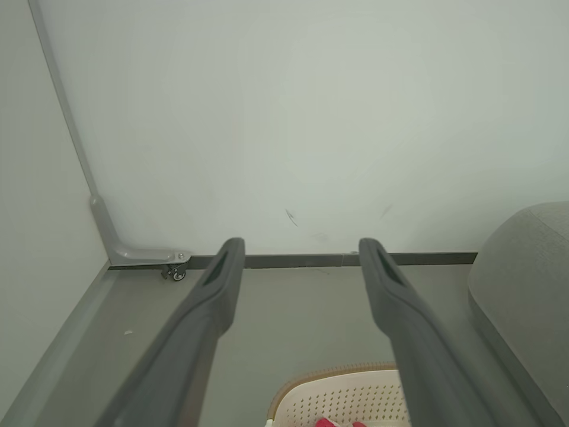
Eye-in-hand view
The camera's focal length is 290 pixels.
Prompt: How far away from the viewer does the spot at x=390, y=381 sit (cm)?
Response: The spot at x=390, y=381 sits about 45.2 centimeters away.

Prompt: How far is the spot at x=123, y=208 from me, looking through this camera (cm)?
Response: The depth is 76.9 centimeters.

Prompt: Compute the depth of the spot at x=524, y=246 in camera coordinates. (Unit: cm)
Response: It's roughly 49.1 centimeters from the lens.

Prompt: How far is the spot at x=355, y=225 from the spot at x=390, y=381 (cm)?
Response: 42.9 centimeters or so.

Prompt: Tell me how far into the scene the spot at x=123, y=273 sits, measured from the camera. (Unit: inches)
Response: Roughly 33.3 inches.

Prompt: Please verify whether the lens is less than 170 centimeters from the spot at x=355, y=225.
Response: Yes

